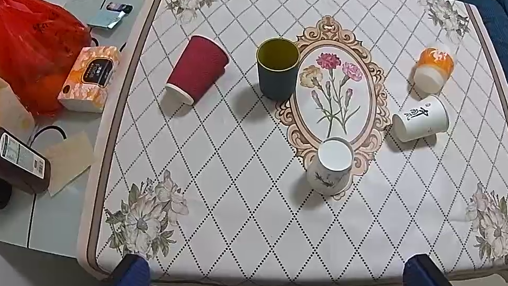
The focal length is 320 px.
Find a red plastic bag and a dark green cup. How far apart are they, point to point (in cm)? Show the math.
Red plastic bag: at (30, 40), depth: about 47.8 cm
Dark green cup: at (277, 57), depth: about 52.8 cm
Gap in the image plane: about 50.6 cm
Depth gap = 52.8 - 47.8 = 5.0 cm
Total distance = sqrt(gap in the image plane^2 + depth gap^2) = sqrt(50.6^2 + 5.0^2) = 50.8 cm
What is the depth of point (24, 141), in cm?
54.4
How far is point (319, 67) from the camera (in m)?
0.615
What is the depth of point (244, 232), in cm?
50.2
